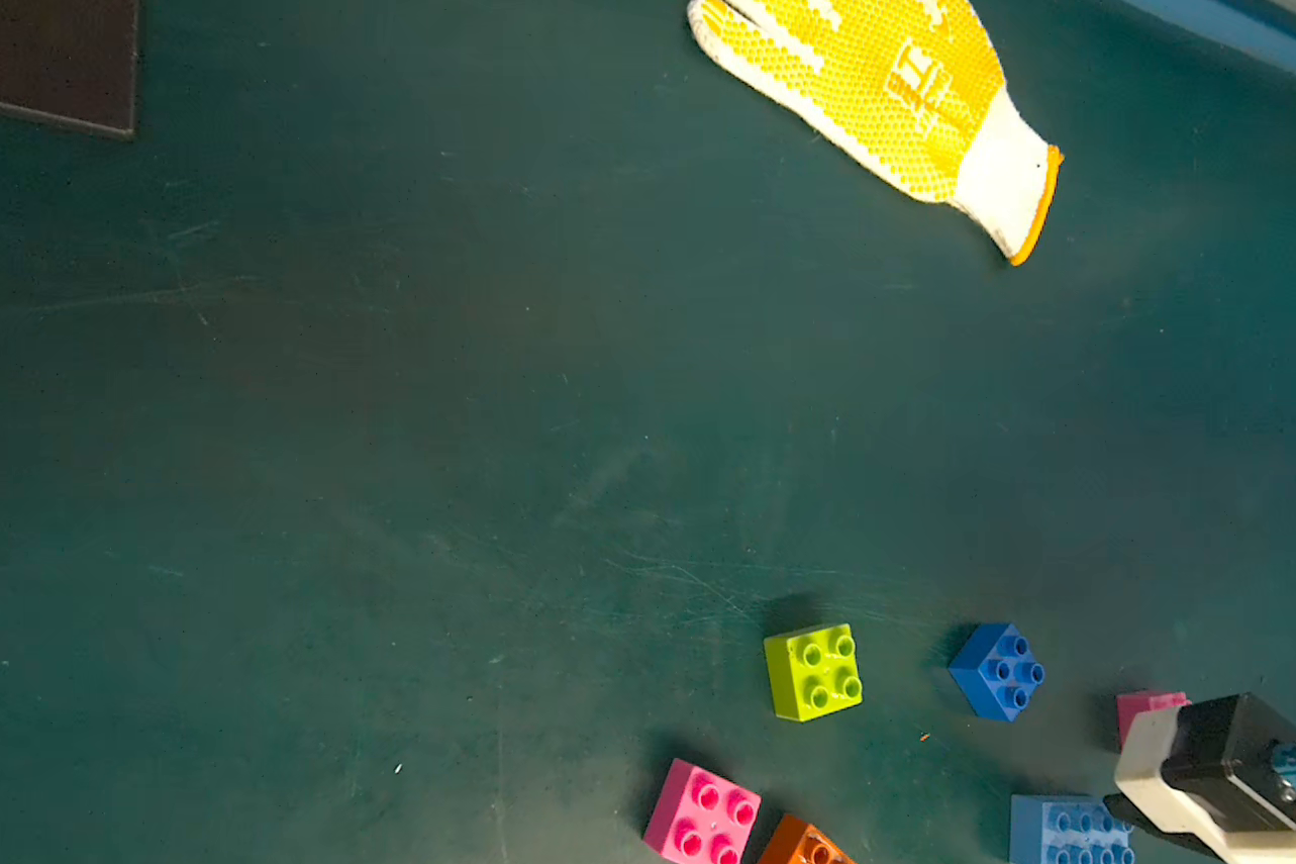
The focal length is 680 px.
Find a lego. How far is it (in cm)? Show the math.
Pixel: (702, 817)
Endpoints: (657, 803), (747, 839)
Size in pixels = √((747 − 657)² + (839 − 803)²) = 97 px
Real size ≈ 3.6 cm
Distance = focal length × real size ÷ size in pixels = 680 × 3.6 ÷ 97 = 25.2 cm
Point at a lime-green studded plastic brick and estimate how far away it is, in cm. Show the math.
Pixel: (810, 657)
Endpoints: (770, 681), (856, 666)
Size in pixels = √((856 − 770)² + (681 − 666)²) = 87 px
Real size ≈ 3.6 cm
Distance = focal length × real size ÷ size in pixels = 680 × 3.6 ÷ 87 = 28.1 cm
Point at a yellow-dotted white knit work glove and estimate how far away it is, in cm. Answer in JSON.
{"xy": [843, 29], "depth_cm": 31.3}
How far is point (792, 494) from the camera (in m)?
0.292
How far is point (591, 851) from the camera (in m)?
0.244
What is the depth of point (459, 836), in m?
0.226
